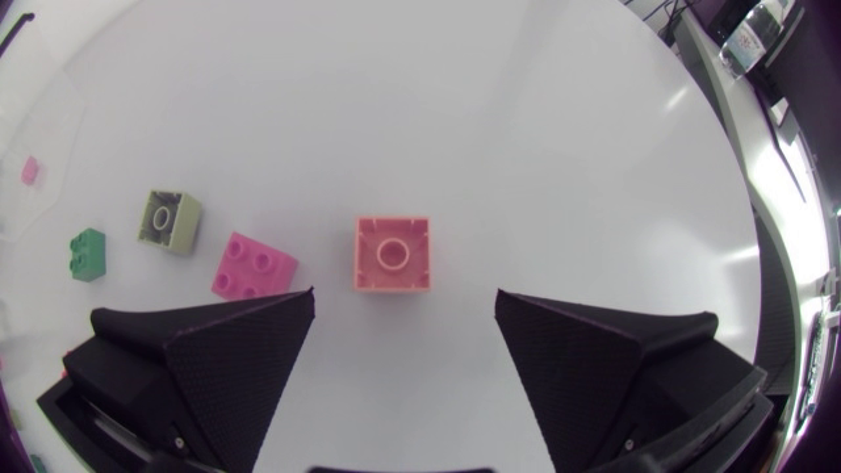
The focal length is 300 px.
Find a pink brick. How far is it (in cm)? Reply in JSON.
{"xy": [392, 237], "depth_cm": 12.7}
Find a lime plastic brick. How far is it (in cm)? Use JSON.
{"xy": [174, 209], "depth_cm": 12.6}
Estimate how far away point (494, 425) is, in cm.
12.0
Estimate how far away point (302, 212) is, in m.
0.15
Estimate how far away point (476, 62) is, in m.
0.18
